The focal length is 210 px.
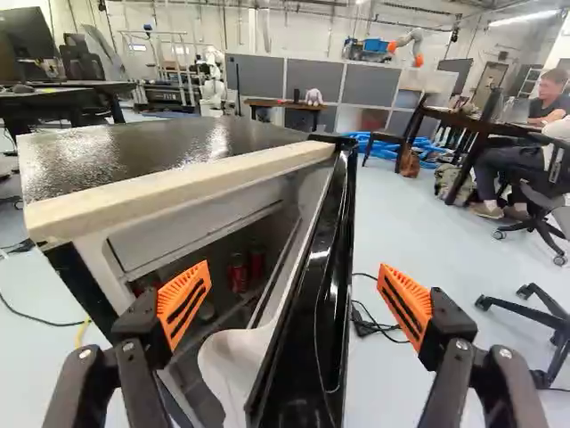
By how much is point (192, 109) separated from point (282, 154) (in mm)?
5407

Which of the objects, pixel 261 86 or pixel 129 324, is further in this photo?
pixel 261 86

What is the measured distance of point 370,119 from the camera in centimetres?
347.3

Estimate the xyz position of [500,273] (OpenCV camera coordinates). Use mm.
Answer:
(1334, 324, 1344)

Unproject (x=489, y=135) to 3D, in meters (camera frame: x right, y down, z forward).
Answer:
(1.623, -0.727, 1.720)

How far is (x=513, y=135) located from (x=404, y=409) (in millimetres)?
2027

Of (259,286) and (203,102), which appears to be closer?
(259,286)

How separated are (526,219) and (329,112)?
8.960ft

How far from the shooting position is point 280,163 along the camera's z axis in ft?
1.08

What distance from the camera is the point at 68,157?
267 mm

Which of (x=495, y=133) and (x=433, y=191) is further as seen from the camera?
(x=433, y=191)

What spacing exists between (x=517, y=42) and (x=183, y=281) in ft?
28.84

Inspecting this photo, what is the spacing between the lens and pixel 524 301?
1.15m

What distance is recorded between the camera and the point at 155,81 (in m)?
4.38

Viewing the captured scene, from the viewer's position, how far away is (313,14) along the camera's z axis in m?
5.61

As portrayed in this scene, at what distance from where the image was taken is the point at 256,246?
612mm

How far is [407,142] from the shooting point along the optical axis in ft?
8.91
